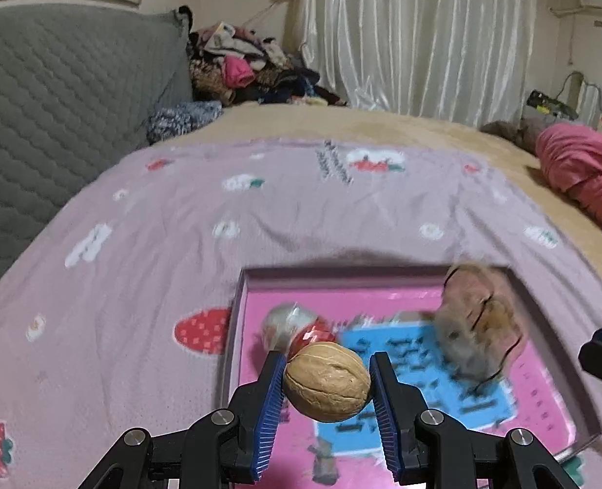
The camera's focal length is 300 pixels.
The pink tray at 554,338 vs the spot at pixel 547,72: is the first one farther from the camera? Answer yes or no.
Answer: no
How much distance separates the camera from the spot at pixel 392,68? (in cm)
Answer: It's about 201.8 centimeters away.
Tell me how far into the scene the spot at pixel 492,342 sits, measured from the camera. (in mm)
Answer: Its depth is about 208 millimeters.
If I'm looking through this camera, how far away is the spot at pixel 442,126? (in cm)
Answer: 120.6 centimeters from the camera.
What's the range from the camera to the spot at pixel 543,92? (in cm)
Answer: About 205.6 centimeters from the camera.
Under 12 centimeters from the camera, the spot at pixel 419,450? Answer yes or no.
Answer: yes
